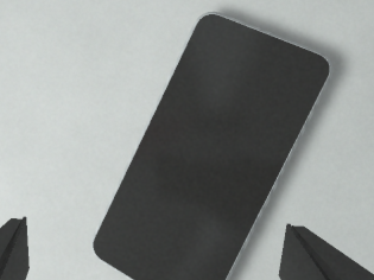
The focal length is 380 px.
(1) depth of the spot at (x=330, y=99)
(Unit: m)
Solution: Roughly 0.223 metres.
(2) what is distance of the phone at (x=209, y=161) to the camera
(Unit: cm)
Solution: Roughly 22.1 centimetres.
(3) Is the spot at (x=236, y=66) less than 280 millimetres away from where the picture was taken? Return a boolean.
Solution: True
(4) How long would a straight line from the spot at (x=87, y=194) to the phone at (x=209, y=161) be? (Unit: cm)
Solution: Roughly 7.8 centimetres.
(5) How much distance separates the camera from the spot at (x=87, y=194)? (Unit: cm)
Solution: Roughly 23.5 centimetres.
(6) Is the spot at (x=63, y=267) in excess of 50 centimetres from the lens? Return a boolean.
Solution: False
